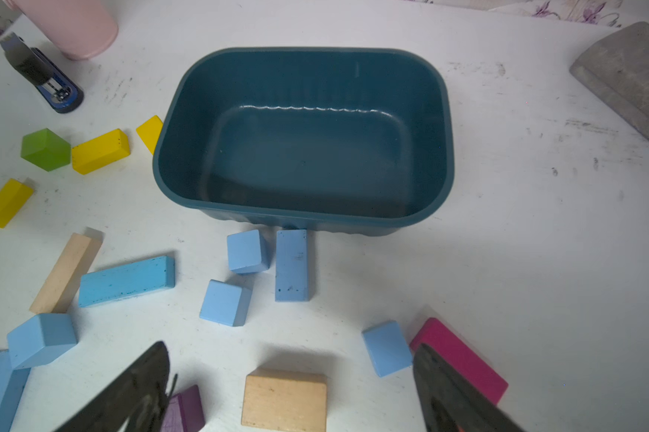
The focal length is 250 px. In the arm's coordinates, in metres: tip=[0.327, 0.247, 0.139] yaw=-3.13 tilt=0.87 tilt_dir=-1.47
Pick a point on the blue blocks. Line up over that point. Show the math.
Blue blocks: pixel (247, 251)
Where the gripper would land: (310, 343)
Gap right in the picture ≈ -0.052 m
Gap up in the picture ≈ 0.069 m
Picture right, in the arm's axes = (cos(yaw), sin(yaw)) = (cos(-3.13), sin(-3.13)) = (-1.000, -0.012)
Picture up, in the arm's axes = (-sin(yaw), cos(yaw)) = (0.012, -1.000)
Move = gap right * picture right + gap up * picture up = -0.052 * (-1.000, -0.012) + 0.069 * (0.012, -1.000) = (0.053, -0.068) m
New position = tip + move = (0.327, 0.247) + (0.053, -0.068) = (0.380, 0.179) m
Length of the move = sqrt(0.053^2 + (-0.068)^2) = 0.086 m
Lined up before the move (within 0.02 m)? 0.086 >= 0.02, so no
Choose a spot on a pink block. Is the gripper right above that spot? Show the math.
Pink block: pixel (456, 352)
Where the gripper would land: (310, 343)
Gap right in the picture ≈ 0.112 m
Gap up in the picture ≈ -0.004 m
Picture right, in the arm's axes = (cos(yaw), sin(yaw)) = (cos(-3.13), sin(-3.13)) = (-1.000, -0.012)
Picture up, in the arm's axes = (-sin(yaw), cos(yaw)) = (0.012, -1.000)
Move = gap right * picture right + gap up * picture up = 0.112 * (-1.000, -0.012) + (-0.004) * (0.012, -1.000) = (-0.112, 0.003) m
New position = tip + move = (0.327, 0.247) + (-0.112, 0.003) = (0.215, 0.250) m
Length of the move = sqrt((-0.112)^2 + 0.003^2) = 0.112 m
Lined up (within 0.02 m)? 0.112 >= 0.02, so no
